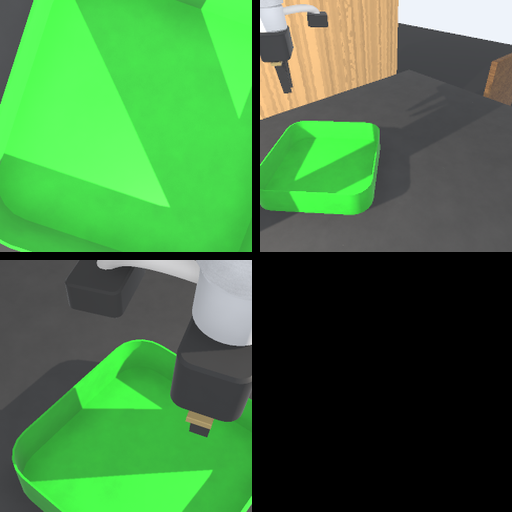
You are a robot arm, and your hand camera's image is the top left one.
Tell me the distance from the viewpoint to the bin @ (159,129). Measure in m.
0.364 m
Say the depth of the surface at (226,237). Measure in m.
0.380 m
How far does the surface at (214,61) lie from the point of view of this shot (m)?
0.363 m
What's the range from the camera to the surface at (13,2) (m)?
0.341 m
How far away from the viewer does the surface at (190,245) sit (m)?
0.377 m
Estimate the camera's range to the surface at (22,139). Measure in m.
0.351 m
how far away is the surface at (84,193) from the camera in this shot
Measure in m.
0.362 m
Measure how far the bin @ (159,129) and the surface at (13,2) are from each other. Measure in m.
0.205 m
